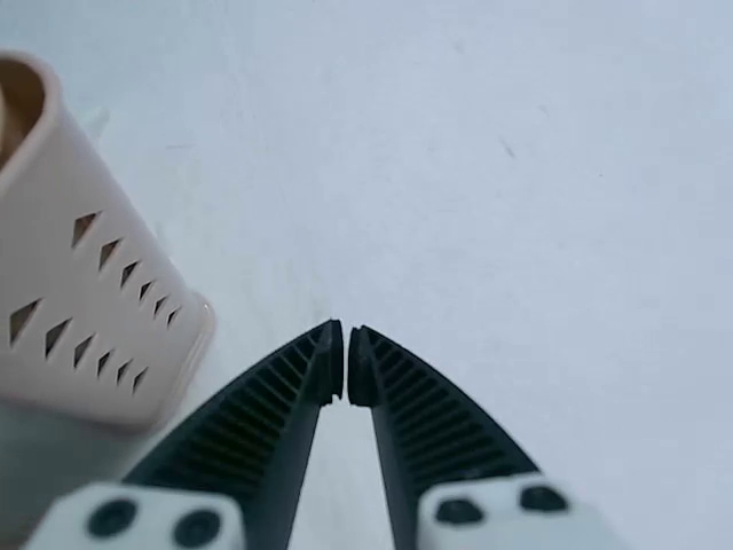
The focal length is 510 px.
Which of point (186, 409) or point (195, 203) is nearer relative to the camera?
point (186, 409)

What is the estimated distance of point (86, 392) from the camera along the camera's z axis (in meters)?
0.165

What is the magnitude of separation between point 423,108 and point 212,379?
201mm

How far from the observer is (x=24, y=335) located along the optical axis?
12.3 cm

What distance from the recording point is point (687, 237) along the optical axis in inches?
11.72

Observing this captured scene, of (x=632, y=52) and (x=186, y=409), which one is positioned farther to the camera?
(x=632, y=52)

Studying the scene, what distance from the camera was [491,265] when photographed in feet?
0.929

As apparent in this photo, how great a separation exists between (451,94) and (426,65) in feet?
0.089

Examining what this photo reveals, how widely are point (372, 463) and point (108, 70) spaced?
27.5 centimetres

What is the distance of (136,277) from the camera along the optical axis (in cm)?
16.7

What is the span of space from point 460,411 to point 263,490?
0.039 metres

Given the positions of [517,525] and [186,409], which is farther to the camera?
[186,409]

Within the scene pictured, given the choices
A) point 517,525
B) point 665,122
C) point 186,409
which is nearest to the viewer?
point 517,525

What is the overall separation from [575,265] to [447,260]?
0.072 m

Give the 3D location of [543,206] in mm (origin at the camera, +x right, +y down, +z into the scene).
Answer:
(96, -40, 299)

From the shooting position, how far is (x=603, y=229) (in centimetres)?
29.6

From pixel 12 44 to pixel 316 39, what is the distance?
18.7 cm

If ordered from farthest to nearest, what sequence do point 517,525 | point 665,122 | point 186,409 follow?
point 665,122
point 186,409
point 517,525

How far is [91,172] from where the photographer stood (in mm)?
125

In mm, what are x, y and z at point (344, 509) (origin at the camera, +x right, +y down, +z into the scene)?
(-15, 104, 231)

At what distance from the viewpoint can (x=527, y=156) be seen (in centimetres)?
31.2

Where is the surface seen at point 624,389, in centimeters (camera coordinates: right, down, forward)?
(12.5, 5.7, 26.2)

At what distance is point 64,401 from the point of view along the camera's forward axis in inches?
6.10
